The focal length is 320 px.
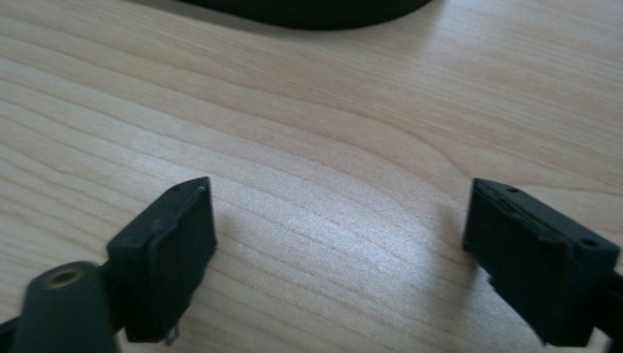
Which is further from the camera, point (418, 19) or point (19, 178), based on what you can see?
point (418, 19)

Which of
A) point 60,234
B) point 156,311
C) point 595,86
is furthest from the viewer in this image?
point 595,86

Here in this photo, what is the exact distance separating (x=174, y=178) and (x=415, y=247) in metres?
0.085

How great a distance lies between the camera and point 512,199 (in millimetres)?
73

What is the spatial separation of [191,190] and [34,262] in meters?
0.067

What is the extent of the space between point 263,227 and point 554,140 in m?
0.110

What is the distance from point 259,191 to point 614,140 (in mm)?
130

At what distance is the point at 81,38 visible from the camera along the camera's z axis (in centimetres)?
14.0

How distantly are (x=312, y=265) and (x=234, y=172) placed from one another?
42 mm

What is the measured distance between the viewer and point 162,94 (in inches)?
4.99

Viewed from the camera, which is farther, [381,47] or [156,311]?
[381,47]

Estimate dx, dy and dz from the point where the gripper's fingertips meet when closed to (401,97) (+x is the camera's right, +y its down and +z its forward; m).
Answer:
(0.027, -0.037, 0.012)

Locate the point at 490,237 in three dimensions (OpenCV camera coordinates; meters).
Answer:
(0.043, 0.015, 0.077)

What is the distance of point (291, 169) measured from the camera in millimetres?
113

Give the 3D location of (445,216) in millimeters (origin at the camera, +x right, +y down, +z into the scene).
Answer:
(45, 14, 106)

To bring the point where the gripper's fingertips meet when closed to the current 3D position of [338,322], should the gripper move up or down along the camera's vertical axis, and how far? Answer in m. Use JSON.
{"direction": "down", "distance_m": 0.037}

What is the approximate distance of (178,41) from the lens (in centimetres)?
13.8

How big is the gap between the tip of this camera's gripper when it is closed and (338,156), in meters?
0.014

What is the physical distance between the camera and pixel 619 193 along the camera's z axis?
0.108 m

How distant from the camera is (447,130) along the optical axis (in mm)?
119

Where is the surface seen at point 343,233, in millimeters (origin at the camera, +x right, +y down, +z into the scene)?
(10, 19, 104)

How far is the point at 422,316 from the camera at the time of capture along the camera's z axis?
94mm

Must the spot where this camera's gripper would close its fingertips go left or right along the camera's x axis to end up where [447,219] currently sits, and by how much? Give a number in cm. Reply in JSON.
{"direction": "right", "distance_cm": 3.6}

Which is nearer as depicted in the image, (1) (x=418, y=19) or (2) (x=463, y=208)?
(2) (x=463, y=208)

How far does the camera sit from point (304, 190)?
110 mm

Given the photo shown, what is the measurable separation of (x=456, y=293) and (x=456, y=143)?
0.052 meters

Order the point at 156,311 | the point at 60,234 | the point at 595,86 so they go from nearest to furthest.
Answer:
the point at 156,311 < the point at 60,234 < the point at 595,86
